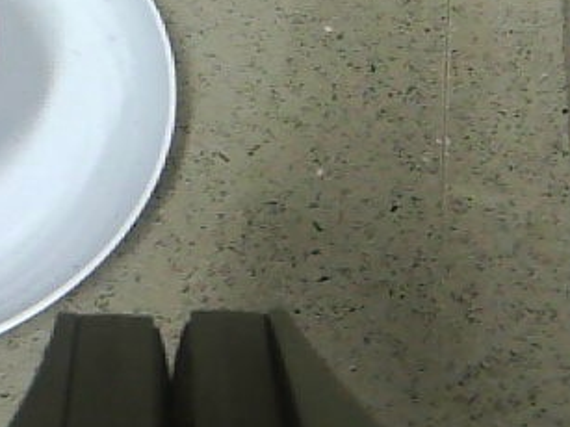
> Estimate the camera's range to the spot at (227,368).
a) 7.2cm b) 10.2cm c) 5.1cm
b
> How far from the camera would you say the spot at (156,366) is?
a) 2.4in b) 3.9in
b
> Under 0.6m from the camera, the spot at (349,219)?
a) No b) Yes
b
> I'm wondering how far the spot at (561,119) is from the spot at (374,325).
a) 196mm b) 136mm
b
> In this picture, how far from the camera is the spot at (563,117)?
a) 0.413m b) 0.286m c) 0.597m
a
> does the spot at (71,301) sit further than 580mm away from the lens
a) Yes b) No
b
